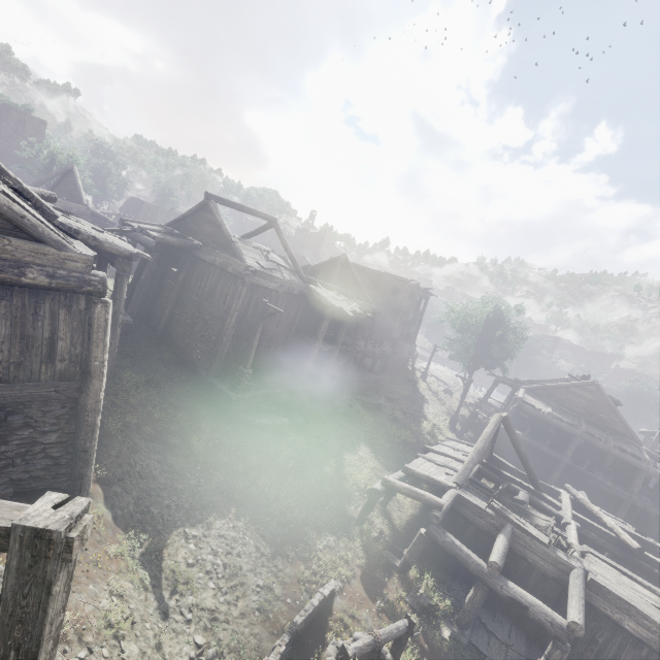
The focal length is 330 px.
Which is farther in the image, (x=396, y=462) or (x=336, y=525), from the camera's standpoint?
(x=396, y=462)

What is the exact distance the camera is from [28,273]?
20.4 ft

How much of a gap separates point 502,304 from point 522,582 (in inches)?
1296

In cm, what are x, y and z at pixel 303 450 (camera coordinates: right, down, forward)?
(-134, 610, 1677)

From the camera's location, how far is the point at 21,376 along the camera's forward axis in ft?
22.1

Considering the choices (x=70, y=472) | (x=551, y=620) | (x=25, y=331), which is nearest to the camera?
(x=25, y=331)

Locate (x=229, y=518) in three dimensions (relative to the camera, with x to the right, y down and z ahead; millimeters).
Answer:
(-3442, 6443, 11297)

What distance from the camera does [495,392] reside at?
67.2m

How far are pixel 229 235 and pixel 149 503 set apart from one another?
1281cm

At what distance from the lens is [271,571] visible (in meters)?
10.3

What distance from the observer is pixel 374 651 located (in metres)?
7.67

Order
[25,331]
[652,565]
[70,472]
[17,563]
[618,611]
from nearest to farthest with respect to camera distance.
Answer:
[17,563] < [25,331] < [70,472] < [618,611] < [652,565]

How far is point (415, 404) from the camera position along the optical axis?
101 feet

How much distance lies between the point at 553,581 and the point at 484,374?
224ft

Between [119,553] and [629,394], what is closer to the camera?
[119,553]

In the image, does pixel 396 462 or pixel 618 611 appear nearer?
pixel 618 611

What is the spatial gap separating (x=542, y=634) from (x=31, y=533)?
16.2 meters

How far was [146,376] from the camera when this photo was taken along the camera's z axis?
598 inches

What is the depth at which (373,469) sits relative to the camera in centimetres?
1838

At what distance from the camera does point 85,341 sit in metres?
7.36

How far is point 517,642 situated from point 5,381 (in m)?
16.7

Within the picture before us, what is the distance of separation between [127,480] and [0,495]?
335 centimetres

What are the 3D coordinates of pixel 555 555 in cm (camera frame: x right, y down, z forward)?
(802, 802, 1175)
